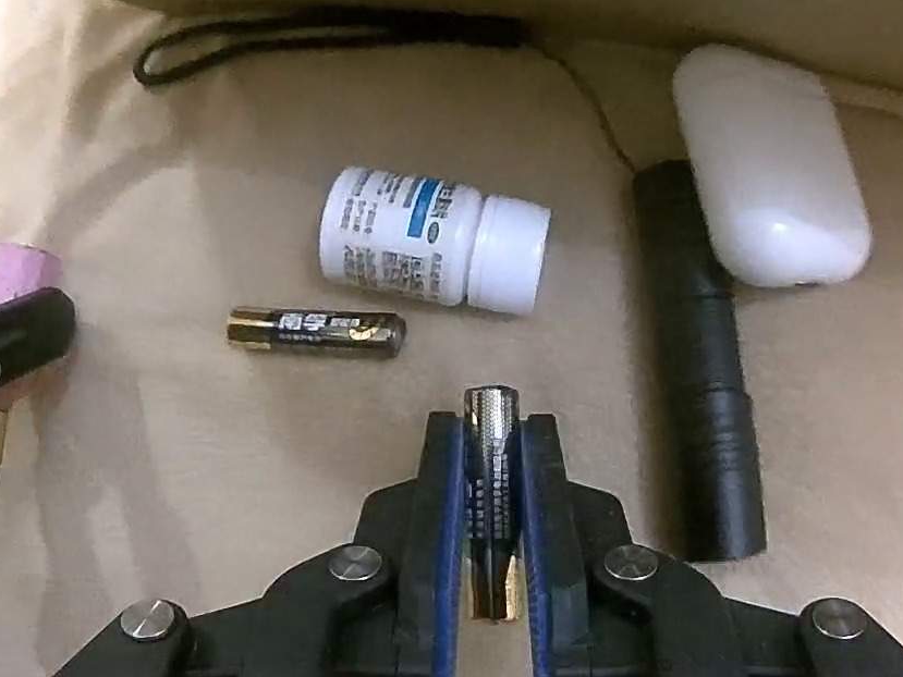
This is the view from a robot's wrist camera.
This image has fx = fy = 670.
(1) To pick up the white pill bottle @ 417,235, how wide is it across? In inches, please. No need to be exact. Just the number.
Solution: 1
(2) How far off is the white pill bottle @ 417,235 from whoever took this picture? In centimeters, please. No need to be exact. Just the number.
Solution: 15
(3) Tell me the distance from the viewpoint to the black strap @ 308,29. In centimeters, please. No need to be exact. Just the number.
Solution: 18
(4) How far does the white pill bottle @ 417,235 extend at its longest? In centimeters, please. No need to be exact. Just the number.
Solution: 5
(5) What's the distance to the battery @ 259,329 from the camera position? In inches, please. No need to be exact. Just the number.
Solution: 6
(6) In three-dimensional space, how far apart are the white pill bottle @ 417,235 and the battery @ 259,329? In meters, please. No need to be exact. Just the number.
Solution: 0.05
